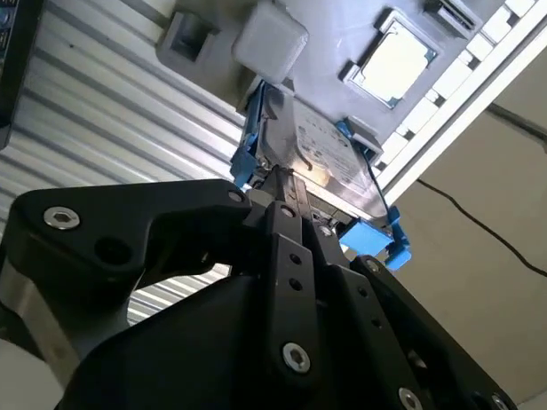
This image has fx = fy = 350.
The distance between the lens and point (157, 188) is 9.7 cm.
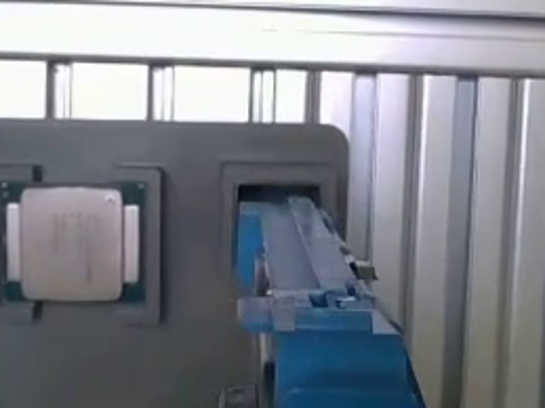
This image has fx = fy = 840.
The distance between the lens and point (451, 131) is 33.6 cm.
